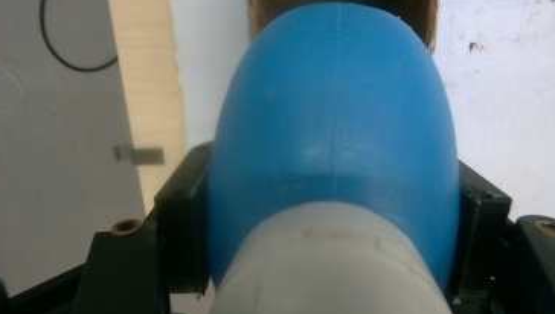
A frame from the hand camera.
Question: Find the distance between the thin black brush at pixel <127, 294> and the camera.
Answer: I can't see the thin black brush here.

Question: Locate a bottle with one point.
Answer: <333, 107>

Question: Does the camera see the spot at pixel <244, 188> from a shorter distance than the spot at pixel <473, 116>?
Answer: Yes.

